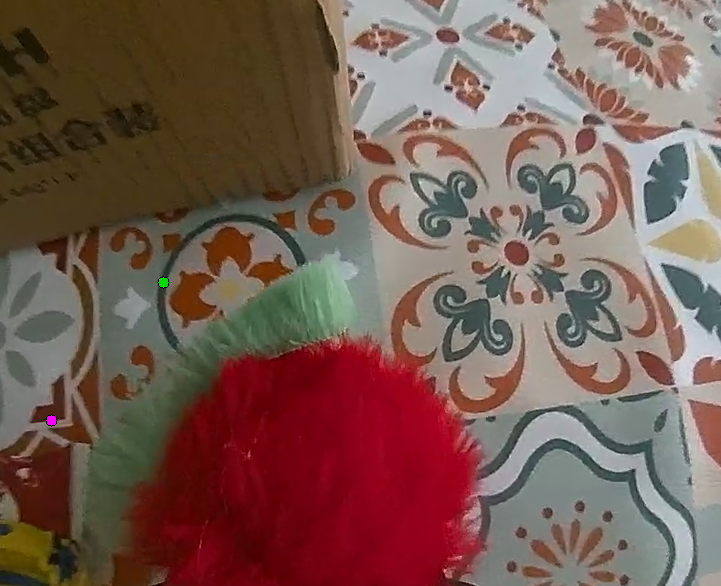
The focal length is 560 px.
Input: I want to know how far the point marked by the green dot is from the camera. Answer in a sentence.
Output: Along the camera's viewing axis, the point marked by the green dot is 0.179 m out.
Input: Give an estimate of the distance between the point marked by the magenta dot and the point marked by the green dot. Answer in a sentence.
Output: In the real scene, the point marked by the magenta dot and the point marked by the green dot are separated by 0.060 m, point to point.
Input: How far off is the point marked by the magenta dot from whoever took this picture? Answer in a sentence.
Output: The point marked by the magenta dot has a depth from the camera of 0.164 m.
